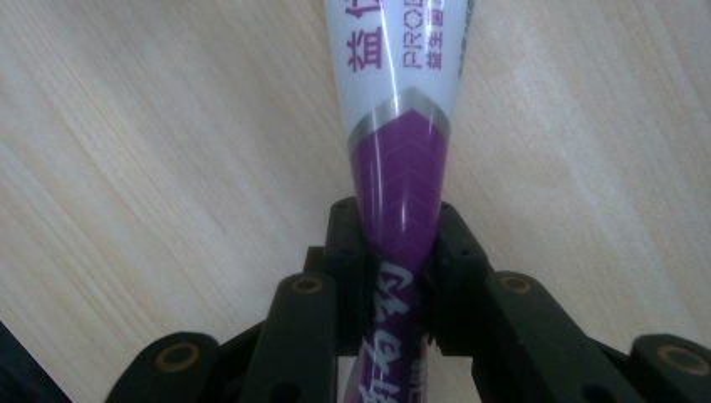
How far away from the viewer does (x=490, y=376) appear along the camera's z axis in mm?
67

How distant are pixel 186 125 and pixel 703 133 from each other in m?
0.15

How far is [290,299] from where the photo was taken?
6.4 centimetres

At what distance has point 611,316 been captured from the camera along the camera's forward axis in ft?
0.39

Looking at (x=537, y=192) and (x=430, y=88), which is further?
(x=537, y=192)

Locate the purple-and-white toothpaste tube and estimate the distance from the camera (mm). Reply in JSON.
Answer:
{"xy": [401, 126], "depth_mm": 72}

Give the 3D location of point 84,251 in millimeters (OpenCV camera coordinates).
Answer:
(-95, 18, 127)

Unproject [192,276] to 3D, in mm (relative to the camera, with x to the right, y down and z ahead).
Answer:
(-57, 26, 126)

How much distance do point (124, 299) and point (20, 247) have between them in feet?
0.13

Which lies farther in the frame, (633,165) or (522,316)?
(633,165)

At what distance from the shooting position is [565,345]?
54 millimetres

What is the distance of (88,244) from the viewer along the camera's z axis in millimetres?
126

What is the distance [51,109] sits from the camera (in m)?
0.12

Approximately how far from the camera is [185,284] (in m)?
0.13

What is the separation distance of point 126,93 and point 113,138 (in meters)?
0.02

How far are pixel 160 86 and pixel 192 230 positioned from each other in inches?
1.83

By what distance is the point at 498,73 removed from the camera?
0.10 m
